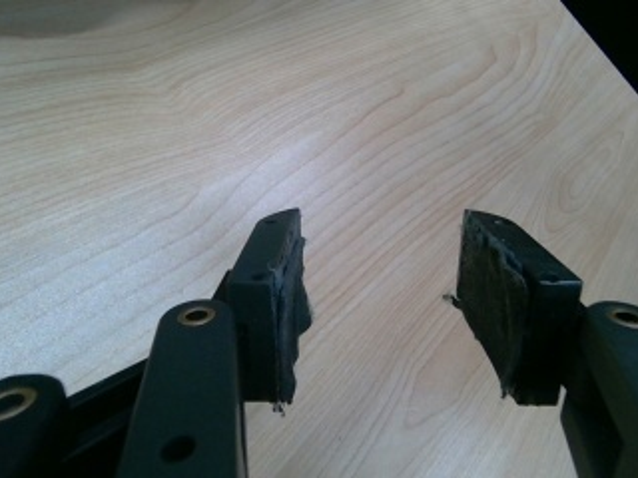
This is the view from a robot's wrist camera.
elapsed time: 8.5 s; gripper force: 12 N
### What's the range from the camera to the bare wooden table at [218, 150]? Reply in plain English.
Relative to the camera, the bare wooden table at [218, 150] sits at a depth of 194 mm.

### Measured from the camera, is pixel [4, 279] farther than pixel [539, 20]? (yes/no)
no

### Please give distance of pixel [395, 431] from the bare wooden table at [218, 150]. Reply in plain English.
As the crow flies, pixel [395, 431] to the bare wooden table at [218, 150] is 141 mm.

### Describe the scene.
A black two-jaw gripper is open above a light wood-grain surface. Its jaws have dark, worn-looking pads with frayed edges, and nothing is held between them. A dark area shows past the surface's edge at the top right.

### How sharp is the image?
Slightly soft and grainy

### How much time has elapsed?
8.5 s

### I need to know: is pixel [216, 357] nearer the camera than pixel [595, 102] is? (yes/no)
yes

